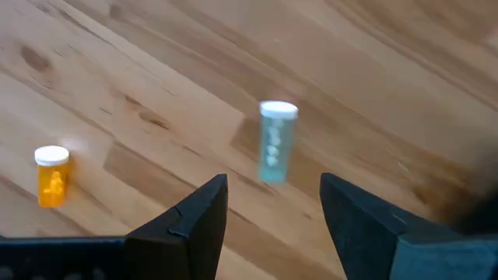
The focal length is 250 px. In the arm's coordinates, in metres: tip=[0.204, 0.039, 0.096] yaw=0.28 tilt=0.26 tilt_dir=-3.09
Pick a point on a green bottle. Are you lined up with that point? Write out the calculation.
Green bottle: pixel (274, 144)
Going straight down, the gripper lands at: (299, 125)
Offset right in the picture: about -0.020 m
Offset up in the picture: about -0.017 m
Picture right, in the arm's axes = (cos(yaw), sin(yaw)) = (cos(0.28), sin(0.28)) = (0.961, 0.276)
Picture up, in the arm's axes = (-sin(yaw), cos(yaw)) = (-0.276, 0.961)
Move = offset right * picture right + offset up * picture up = -0.020 * (0.961, 0.276) + (-0.017) * (-0.276, 0.961) = (-0.015, -0.022) m
Target = tip + move = (0.204, 0.039) + (-0.015, -0.022) = (0.189, 0.017) m
Length of the move = sqrt((-0.015)^2 + (-0.022)^2) = 0.027 m
Lined up (within 0.02 m)? 0.027 >= 0.02, so no
